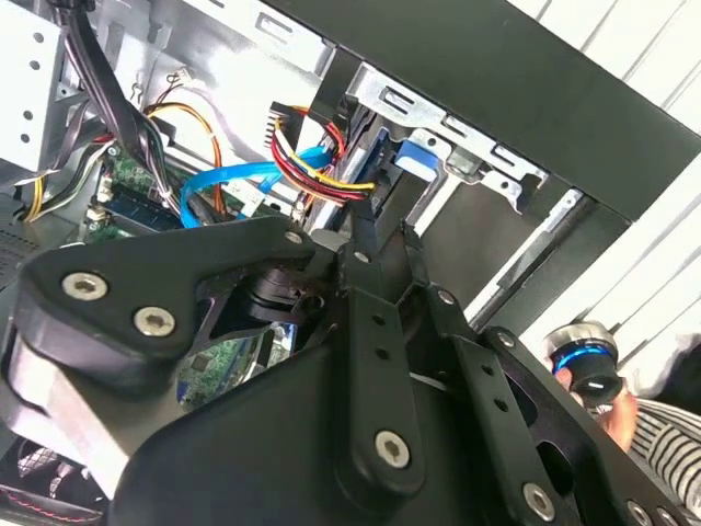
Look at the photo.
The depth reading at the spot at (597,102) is 145 mm.
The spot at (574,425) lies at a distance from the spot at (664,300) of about 393 mm.
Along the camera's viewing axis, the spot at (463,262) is 267 mm out.
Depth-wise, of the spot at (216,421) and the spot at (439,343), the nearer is the spot at (216,421).
